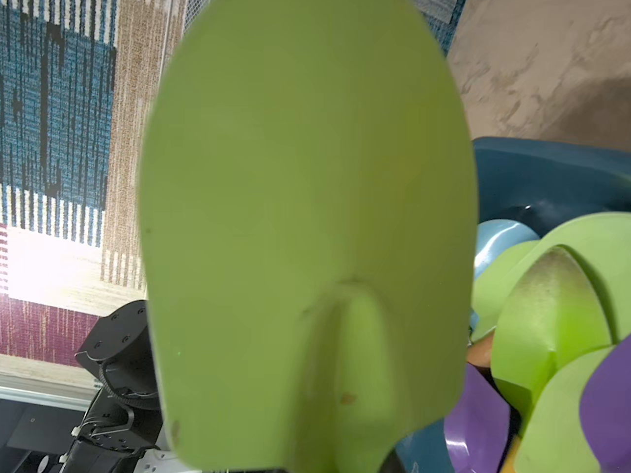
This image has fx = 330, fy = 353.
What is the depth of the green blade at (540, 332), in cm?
20.8
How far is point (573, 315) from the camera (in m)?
0.191
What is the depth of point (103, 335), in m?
0.271
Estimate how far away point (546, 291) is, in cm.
20.3
